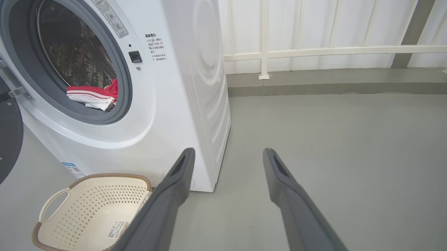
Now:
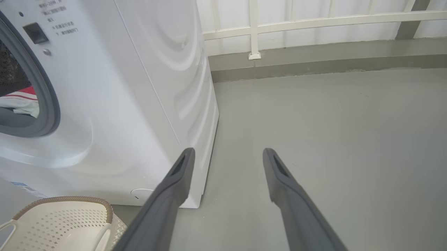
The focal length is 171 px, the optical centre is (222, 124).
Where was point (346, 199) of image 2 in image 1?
[333, 193]
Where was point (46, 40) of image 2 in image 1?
[140, 61]
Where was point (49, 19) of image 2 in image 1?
[151, 51]
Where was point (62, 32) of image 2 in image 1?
[156, 59]
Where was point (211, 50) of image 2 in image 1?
[227, 70]
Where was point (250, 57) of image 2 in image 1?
[260, 77]
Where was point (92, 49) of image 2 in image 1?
[171, 69]
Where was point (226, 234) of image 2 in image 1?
[234, 213]
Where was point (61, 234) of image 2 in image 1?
[98, 207]
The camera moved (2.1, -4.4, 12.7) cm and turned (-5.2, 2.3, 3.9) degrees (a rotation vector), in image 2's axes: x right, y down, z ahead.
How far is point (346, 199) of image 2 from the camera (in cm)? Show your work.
Match in image 1: (333, 193)
Lens distortion: small
Without the rotation = (333, 193) rotated by (5.2, -2.3, -3.9) degrees = (324, 167)
Parallax in y = 167 - 199 = -32 px
Pixels from centre = 167 - 124 = 43 px
Depth = (focal length * move down - pixels from centre * move ahead) / parallax = (171 * (-4.4) - 43 * 12.7) / (-32) = (-752.4 - 546.1) / (-32) = -1298.5 / (-32) = 40.6 cm
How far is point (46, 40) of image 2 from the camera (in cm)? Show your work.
Match in image 1: (140, 61)
Lens distortion: too large to triangulate
Depth by eye ≈ 18.8 cm
